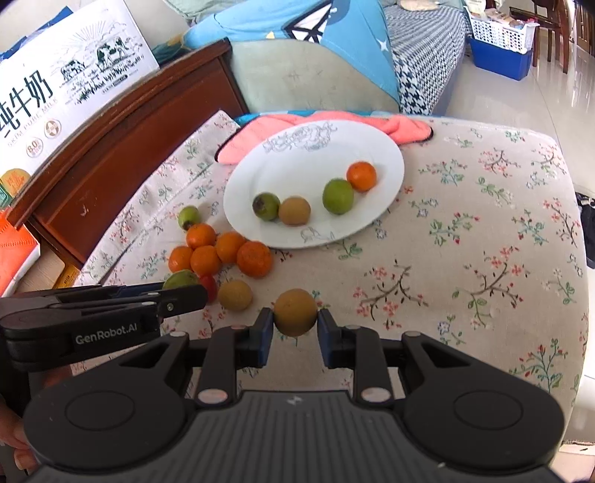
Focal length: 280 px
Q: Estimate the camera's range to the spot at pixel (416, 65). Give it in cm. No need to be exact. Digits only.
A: 47
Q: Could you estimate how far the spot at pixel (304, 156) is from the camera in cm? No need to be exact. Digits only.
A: 33
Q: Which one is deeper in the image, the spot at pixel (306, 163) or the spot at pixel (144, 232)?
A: spot at pixel (144, 232)
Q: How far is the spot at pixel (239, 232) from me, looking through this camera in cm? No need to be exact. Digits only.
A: 27
